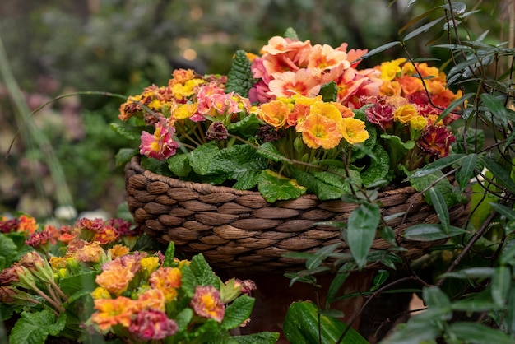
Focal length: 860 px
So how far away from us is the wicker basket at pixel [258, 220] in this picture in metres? 0.887
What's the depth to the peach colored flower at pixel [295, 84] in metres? 0.972
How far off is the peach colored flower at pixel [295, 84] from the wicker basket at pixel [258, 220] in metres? 0.176
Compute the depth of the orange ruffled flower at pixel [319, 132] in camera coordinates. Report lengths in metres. 0.874
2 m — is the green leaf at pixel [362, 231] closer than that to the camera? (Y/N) Y
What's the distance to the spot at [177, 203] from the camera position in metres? 0.913
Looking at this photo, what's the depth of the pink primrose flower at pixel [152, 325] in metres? 0.752
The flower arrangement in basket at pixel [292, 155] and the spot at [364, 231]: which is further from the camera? flower arrangement in basket at pixel [292, 155]
